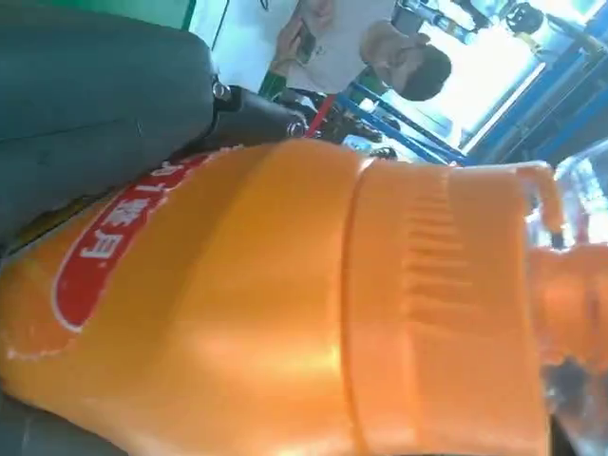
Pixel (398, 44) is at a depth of 129 cm.
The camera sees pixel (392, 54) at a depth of 130 cm.
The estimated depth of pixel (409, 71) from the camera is 126 cm.
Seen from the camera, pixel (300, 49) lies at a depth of 128 cm.
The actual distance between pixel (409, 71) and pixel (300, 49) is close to 34 cm.
